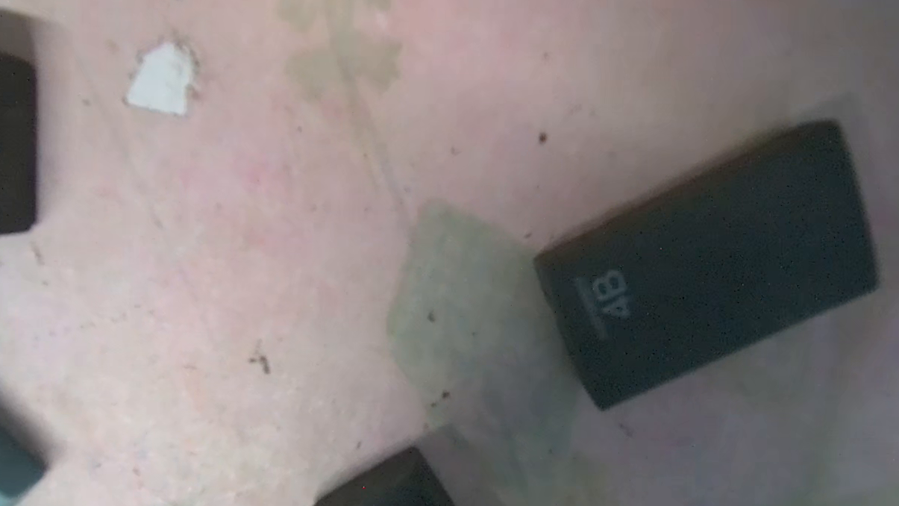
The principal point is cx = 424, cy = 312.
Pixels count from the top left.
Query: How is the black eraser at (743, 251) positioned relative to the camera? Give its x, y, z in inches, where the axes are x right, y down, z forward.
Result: 1.8, -0.4, 2.9
